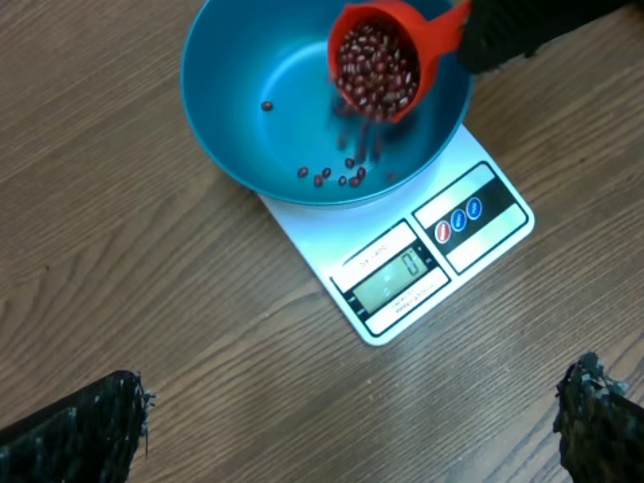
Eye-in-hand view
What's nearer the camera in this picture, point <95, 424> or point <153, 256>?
Point <95, 424> is closest.

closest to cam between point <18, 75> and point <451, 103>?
Point <451, 103> sits closer.

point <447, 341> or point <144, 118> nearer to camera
Point <447, 341>.

